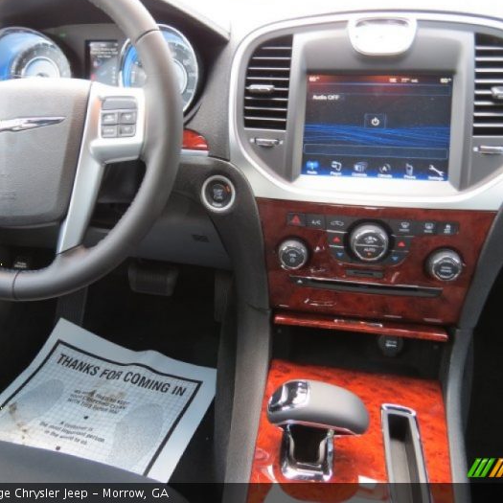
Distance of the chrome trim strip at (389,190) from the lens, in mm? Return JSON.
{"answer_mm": 1058}
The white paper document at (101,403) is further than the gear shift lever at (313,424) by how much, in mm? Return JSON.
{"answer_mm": 391}
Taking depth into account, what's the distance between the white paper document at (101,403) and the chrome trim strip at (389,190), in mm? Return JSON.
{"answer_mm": 601}
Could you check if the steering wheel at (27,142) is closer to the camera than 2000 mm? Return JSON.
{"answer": true}
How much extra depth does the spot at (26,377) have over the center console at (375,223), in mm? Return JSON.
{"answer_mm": 390}
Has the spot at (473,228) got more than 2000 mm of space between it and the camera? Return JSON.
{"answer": false}
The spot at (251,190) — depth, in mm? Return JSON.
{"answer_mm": 1099}
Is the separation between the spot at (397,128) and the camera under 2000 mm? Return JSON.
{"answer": true}
